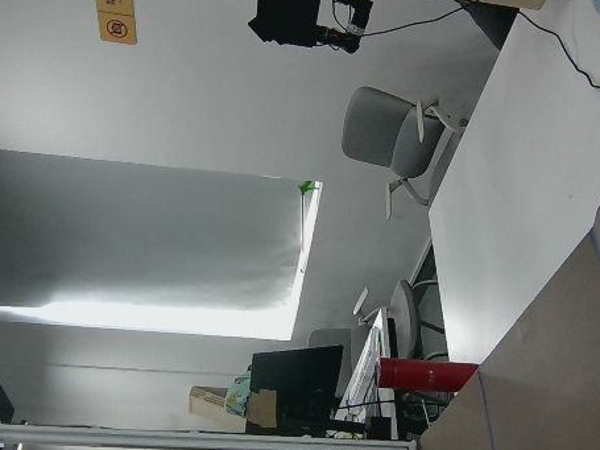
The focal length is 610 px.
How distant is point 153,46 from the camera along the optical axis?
9.341ft

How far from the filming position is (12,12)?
274.1 cm

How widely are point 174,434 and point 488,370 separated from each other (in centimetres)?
68.4

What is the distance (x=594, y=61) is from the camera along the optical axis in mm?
961

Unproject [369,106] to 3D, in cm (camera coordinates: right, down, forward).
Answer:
(30.1, -51.0, 261.4)

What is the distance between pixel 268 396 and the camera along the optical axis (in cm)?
217.4

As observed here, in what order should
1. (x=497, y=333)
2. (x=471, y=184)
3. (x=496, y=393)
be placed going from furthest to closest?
(x=471, y=184) → (x=497, y=333) → (x=496, y=393)

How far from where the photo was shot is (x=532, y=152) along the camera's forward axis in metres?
1.153

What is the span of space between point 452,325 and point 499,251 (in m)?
0.302

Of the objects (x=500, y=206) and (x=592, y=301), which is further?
(x=500, y=206)

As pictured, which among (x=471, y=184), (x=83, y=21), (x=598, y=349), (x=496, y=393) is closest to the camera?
(x=598, y=349)

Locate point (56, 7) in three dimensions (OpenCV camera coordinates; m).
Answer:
(-1.046, -0.936, 2.716)

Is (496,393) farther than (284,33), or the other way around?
(284,33)

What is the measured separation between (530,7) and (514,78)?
0.504 ft

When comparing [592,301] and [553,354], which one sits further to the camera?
[553,354]

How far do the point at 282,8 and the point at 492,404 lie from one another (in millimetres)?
821

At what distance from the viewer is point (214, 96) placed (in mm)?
3054

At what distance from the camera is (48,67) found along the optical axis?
2.955m

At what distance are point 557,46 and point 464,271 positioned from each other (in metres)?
0.570

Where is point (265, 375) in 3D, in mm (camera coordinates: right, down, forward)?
(-120, 530, 2155)

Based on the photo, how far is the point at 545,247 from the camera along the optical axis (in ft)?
3.495

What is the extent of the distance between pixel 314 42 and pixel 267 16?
0.353 feet

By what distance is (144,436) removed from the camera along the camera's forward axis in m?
1.301
